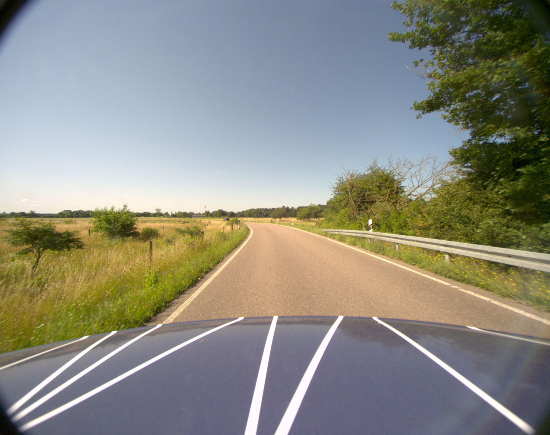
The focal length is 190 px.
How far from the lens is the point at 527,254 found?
4.73 meters

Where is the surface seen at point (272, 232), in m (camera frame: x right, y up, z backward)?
(-0.42, -1.35, -21.09)

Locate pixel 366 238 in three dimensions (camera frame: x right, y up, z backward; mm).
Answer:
(4292, -895, -9201)

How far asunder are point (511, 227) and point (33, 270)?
17604 mm

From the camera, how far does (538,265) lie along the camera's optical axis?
17.1ft

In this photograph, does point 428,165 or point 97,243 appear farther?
point 97,243

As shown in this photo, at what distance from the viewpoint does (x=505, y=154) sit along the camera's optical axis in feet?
18.2

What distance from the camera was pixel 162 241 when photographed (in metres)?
18.8

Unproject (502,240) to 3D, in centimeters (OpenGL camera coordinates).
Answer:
(607, -56, -518)

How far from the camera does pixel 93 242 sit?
47.5 ft

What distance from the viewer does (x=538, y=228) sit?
501 centimetres

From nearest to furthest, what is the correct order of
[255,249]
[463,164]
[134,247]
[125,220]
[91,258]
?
[463,164] → [255,249] → [91,258] → [134,247] → [125,220]

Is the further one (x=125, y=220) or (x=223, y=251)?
(x=125, y=220)

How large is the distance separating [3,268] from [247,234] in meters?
13.5

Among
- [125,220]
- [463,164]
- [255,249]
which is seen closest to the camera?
[463,164]

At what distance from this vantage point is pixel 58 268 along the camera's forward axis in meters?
8.73

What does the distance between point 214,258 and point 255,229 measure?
58.4 feet

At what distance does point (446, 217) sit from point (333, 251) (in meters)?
4.46

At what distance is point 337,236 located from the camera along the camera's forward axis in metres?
12.5

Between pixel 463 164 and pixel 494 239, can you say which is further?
pixel 463 164

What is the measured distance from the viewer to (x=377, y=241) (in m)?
8.43

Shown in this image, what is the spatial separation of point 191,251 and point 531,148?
1232cm

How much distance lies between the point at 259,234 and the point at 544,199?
1689 centimetres
